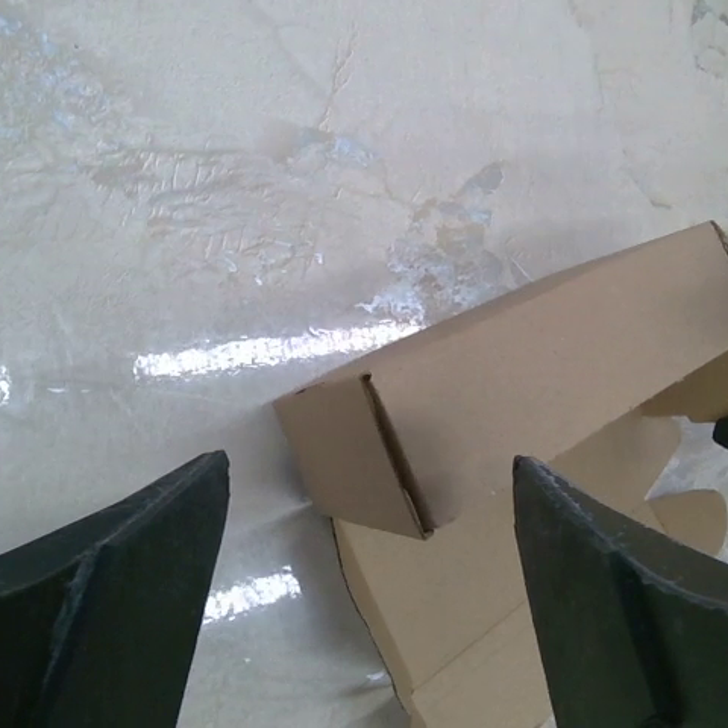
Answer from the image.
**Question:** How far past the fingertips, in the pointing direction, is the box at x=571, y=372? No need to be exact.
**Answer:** 0.05 m

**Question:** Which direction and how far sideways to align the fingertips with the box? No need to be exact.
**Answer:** 0.07 m to the right

